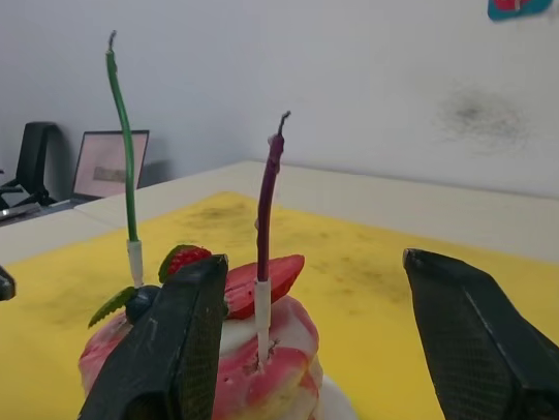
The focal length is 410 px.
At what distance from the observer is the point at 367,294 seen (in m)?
0.30

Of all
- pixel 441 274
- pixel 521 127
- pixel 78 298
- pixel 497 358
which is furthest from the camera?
pixel 521 127

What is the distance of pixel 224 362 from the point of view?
0.395 feet

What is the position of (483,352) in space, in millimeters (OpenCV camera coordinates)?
(33, 23, 64)

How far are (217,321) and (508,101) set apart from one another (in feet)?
1.91

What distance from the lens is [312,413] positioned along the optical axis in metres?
0.14

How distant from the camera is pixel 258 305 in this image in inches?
5.04

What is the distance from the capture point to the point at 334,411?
17.2cm

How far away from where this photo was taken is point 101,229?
522 millimetres

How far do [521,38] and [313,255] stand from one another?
0.41m

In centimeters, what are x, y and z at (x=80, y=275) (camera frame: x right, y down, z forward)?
(-18.1, 5.9, 36.3)

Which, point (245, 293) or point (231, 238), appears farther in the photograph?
point (231, 238)

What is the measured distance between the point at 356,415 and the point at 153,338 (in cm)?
15.4

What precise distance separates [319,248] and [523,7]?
42.1 cm

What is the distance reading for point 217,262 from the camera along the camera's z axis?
0.10 meters

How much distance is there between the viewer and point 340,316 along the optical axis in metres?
0.27

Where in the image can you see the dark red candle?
(268, 198)

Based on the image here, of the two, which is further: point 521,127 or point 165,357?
point 521,127
